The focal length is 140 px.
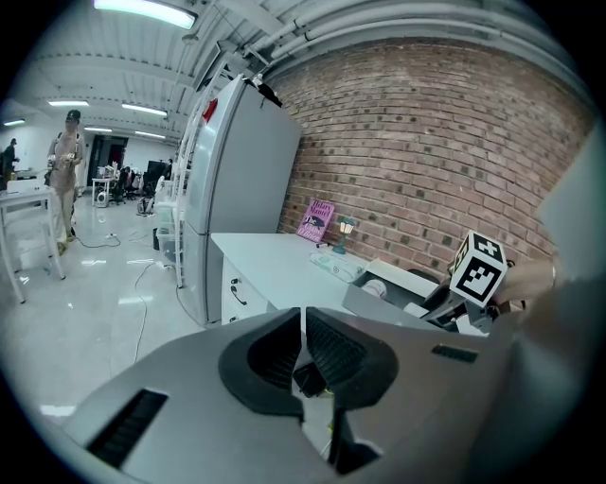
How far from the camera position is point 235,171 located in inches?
25.50

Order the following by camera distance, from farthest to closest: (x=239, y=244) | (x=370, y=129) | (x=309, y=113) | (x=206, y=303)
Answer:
(x=309, y=113) > (x=206, y=303) > (x=370, y=129) > (x=239, y=244)

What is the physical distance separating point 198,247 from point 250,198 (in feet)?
1.27

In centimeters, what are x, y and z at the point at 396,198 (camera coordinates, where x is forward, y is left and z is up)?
(61.6, -46.2, 20.3)

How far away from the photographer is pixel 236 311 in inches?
20.21

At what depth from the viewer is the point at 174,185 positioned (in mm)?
1326

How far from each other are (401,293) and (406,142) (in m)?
0.74

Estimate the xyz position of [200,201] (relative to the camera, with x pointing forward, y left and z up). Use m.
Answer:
(0.590, 0.489, 0.184)

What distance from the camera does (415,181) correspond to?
0.55 metres

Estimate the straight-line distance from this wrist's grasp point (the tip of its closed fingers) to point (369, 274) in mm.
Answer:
302

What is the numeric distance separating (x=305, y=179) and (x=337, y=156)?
0.26 metres

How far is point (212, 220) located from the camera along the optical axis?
2.132 feet

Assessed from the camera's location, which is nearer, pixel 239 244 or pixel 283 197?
pixel 239 244

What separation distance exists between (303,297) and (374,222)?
58.1 centimetres

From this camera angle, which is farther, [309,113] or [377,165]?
[309,113]

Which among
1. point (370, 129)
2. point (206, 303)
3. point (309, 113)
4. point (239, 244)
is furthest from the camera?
point (309, 113)

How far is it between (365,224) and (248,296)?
0.64 metres

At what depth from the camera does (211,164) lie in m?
0.55

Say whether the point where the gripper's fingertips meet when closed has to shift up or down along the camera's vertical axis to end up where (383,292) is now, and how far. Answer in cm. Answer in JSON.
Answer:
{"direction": "down", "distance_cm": 6.1}

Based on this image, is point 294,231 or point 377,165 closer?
point 377,165

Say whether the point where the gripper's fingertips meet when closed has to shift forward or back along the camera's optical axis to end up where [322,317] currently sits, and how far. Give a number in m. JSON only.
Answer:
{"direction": "back", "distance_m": 0.022}

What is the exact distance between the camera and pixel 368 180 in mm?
694

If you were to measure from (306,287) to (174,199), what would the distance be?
1.86 meters

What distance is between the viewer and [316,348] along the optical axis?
0.291 feet

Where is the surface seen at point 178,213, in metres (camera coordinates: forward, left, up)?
(0.878, 0.941, 0.205)

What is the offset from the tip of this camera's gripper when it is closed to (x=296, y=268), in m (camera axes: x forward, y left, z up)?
(0.317, 0.025, -0.034)

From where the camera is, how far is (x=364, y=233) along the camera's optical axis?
2.382 ft
